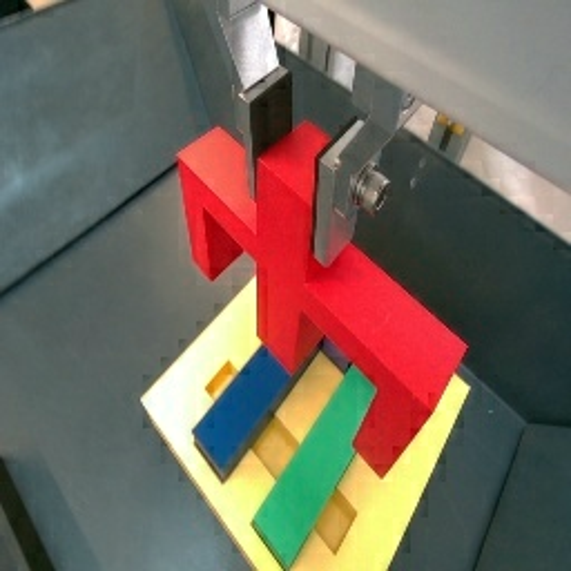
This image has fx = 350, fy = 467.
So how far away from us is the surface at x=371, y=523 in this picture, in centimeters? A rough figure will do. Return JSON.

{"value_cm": 29}

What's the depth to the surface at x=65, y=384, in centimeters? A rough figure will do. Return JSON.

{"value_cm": 38}

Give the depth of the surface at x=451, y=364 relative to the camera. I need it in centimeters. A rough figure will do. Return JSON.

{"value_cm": 14}

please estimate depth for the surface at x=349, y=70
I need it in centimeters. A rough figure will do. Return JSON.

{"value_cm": 53}

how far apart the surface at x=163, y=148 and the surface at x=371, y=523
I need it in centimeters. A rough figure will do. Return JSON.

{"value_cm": 47}

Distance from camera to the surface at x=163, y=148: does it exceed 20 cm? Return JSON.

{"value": true}

